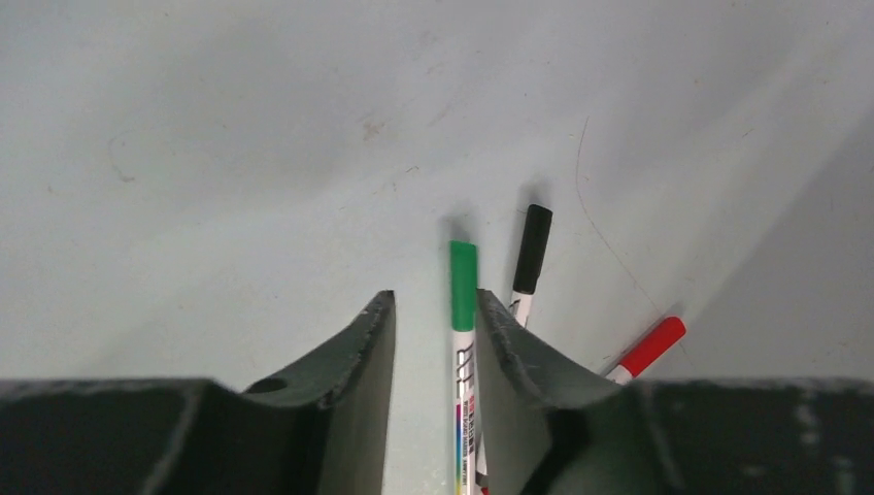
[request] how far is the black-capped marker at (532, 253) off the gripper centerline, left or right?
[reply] right by 0.045 metres
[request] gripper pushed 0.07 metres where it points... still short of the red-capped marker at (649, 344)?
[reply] no
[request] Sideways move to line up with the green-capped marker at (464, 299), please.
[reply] right by 0.013 metres
